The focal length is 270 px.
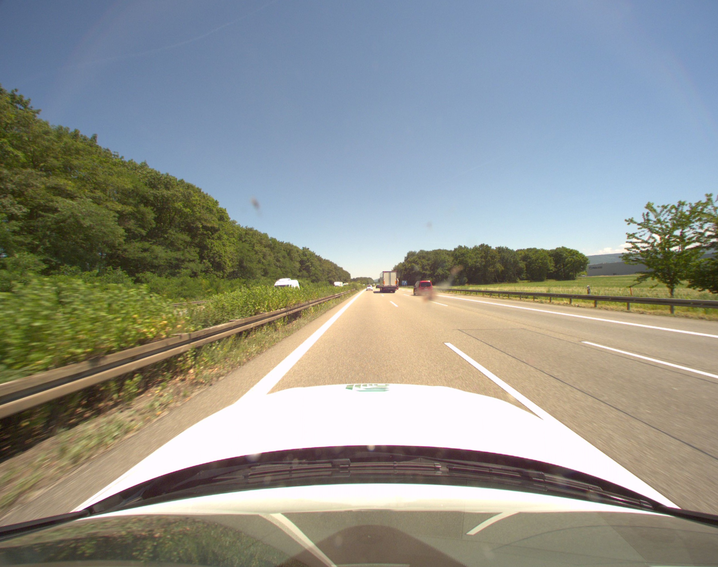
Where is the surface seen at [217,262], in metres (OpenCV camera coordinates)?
(-29.85, -3.85, 54.55)

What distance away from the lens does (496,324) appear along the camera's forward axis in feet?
32.5

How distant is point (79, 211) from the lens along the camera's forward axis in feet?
81.5

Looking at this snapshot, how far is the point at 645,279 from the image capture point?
18.0m

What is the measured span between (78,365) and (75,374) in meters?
0.11

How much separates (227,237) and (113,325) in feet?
232

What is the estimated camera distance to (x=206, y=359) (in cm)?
477

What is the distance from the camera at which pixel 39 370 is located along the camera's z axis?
2.63m

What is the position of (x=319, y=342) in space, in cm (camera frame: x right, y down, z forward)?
(-120, 160, 724)

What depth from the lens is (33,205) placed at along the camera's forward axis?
87.3 ft

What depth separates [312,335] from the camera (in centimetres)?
810

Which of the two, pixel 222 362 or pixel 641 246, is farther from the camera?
pixel 641 246

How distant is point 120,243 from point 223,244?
882 inches

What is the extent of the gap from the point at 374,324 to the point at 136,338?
7.55 meters

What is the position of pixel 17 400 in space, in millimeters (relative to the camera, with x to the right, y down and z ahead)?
(-3098, 1047, 2403)

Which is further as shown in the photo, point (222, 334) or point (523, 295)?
point (523, 295)

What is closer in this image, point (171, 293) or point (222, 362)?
point (222, 362)

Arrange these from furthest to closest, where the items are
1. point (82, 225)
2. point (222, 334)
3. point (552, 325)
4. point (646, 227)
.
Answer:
1. point (82, 225)
2. point (646, 227)
3. point (552, 325)
4. point (222, 334)

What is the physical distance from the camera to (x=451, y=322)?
407 inches

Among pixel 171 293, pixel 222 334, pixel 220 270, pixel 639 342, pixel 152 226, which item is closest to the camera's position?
pixel 222 334

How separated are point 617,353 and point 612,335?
2571 millimetres

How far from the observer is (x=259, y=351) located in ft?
20.3

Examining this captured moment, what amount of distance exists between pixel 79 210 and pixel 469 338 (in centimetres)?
3496
